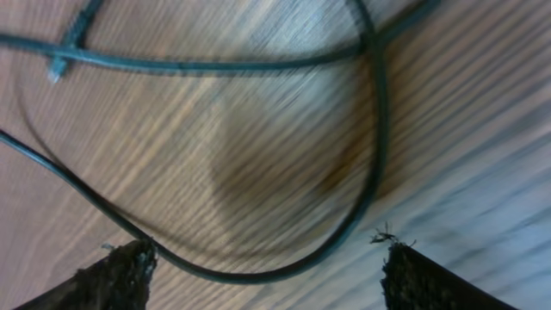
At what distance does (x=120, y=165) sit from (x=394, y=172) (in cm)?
14.0

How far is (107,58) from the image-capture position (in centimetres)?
13.5

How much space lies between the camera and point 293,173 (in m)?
0.121

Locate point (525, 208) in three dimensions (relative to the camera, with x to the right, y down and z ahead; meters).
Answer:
(0.088, 0.019, 0.096)

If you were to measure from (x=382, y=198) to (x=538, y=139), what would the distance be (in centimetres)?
5.2

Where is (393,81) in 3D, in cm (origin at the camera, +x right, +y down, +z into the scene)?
(4.2, -2.5, 9.8)

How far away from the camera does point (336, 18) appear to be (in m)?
0.097

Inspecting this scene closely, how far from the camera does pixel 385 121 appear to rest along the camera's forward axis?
0.336 feet

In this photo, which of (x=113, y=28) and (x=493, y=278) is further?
(x=113, y=28)

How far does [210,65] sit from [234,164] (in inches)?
1.76

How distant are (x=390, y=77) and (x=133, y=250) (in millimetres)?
100

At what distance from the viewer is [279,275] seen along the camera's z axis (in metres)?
0.141

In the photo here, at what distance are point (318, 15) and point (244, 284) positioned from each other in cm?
13.5

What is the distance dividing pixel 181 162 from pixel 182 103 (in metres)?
0.030

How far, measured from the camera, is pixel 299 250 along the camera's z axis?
133 mm

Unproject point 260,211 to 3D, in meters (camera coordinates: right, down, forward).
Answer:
(-0.006, 0.027, 0.133)

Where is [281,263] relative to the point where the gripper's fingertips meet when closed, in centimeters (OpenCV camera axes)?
(0.4, 2.0, 4.4)

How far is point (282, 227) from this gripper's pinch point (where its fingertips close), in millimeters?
37

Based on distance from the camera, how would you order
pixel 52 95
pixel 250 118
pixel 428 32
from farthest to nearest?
pixel 52 95, pixel 250 118, pixel 428 32

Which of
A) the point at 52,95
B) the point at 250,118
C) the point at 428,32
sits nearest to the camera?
the point at 428,32

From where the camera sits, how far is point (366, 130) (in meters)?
0.106

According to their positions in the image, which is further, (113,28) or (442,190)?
(113,28)

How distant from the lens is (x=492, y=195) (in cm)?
9.8

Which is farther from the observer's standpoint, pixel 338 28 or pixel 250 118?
pixel 250 118

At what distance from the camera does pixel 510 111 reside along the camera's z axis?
0.089m

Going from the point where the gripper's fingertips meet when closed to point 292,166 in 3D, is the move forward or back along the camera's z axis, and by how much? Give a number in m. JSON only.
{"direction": "forward", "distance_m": 0.026}

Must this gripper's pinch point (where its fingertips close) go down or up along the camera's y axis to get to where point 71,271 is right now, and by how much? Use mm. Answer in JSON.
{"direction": "down", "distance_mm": 53}
